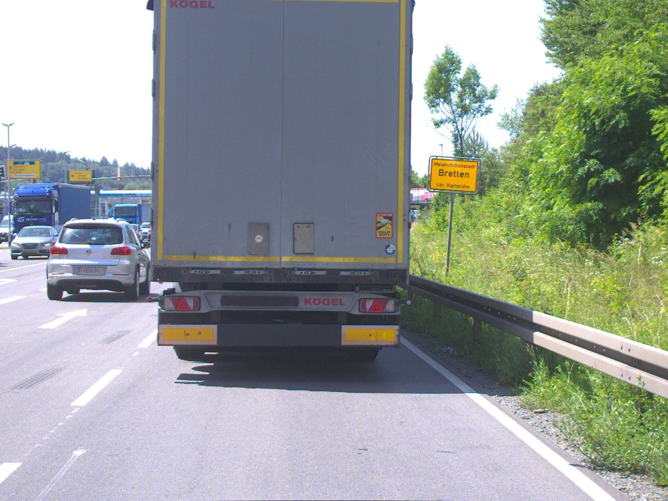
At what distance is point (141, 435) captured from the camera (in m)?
10.6

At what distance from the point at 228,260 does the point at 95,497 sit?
18.8 ft

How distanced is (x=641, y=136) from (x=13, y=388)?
59.1 feet

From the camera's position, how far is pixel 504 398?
44.0ft

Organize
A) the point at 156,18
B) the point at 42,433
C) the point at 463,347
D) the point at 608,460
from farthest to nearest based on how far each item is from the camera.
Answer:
1. the point at 463,347
2. the point at 156,18
3. the point at 42,433
4. the point at 608,460

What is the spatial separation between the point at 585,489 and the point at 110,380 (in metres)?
6.76

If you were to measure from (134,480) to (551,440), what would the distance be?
3.38 m

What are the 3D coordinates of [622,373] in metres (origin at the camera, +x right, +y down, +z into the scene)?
(2.10, 0.89, 10.43)

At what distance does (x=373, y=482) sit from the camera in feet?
28.5

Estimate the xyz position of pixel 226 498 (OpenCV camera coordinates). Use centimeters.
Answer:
(-62, 141, 817)

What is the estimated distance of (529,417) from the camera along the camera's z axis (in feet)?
39.7

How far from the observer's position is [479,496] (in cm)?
836

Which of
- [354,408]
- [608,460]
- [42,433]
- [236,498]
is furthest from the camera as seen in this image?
[354,408]

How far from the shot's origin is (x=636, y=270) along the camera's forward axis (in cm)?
2394

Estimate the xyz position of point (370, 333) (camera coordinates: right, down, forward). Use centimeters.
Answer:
(36, 80, 1397)

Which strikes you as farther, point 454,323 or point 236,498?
point 454,323

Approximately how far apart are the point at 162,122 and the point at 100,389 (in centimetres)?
259

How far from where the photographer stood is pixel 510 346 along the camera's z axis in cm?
1566

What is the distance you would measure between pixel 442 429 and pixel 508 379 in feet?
13.0

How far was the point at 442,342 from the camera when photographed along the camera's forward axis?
20216mm

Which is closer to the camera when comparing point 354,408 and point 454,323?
point 354,408

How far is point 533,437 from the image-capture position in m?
10.7

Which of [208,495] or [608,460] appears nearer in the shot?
[208,495]
